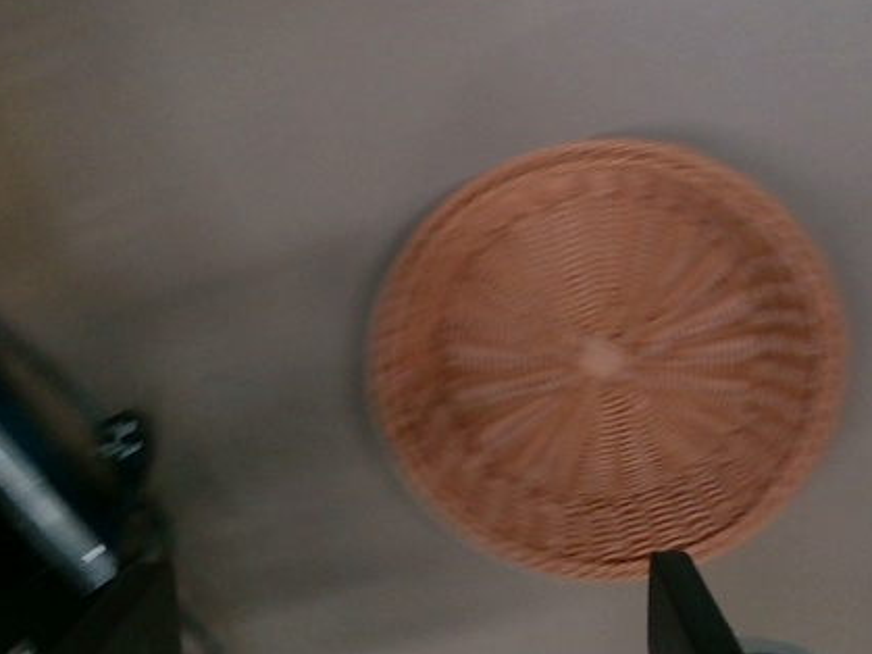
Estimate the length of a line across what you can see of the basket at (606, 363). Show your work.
Real size: about 29.3 cm
Edges: (382, 424), (833, 293)
Size in the image = sqrt((833 - 382)^2 + (424 - 293)^2) = 470 px
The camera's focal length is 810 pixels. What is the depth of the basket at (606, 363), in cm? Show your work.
Distance = focal length * real size / size in the image = 810 * 29.3 / 470 = 50.5 cm
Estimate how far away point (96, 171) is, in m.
0.533
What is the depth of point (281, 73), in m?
0.511
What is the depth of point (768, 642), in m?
0.626
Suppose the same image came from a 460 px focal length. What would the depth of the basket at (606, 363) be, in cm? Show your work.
Distance = focal length * real size / size in the image = 460 * 29.3 / 470 = 28.7 cm
